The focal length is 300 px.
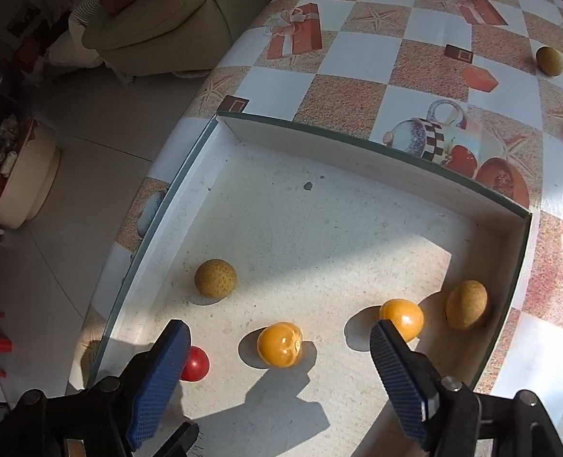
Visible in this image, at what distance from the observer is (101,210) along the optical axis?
3.883 feet

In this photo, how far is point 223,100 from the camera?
0.246 meters

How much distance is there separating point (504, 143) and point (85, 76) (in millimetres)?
2880

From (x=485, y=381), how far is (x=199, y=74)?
4.644ft

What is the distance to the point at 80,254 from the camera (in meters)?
1.164

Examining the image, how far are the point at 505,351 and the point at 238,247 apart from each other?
0.180 metres

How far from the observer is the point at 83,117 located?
1.605 meters

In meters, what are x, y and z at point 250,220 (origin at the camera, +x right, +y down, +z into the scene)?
(-0.021, -0.006, 0.198)

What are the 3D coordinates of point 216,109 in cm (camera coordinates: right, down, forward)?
(-5.8, -10.7, 24.5)

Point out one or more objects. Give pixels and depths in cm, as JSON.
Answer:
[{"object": "orange fruit", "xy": [280, 344], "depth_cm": 14.2}, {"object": "tan fruit", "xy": [466, 304], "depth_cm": 11.8}]

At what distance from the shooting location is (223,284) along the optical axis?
16.8 centimetres

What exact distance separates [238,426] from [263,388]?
33mm

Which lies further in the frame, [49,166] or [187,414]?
[49,166]

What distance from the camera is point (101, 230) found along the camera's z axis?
1.143m

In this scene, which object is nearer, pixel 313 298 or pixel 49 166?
pixel 313 298

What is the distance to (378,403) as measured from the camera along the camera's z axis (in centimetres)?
13.5

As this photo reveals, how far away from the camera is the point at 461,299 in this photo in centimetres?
12.0

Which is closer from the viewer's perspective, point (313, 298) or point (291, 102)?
point (313, 298)
